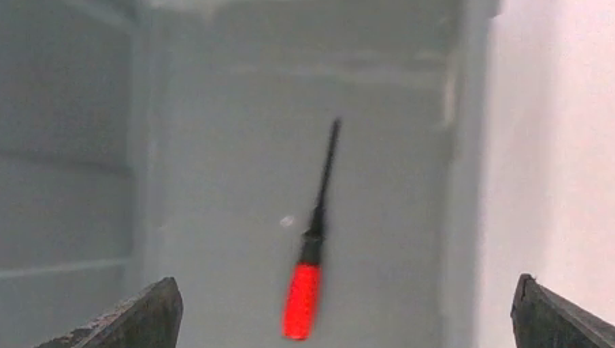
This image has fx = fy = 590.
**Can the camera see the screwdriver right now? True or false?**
true

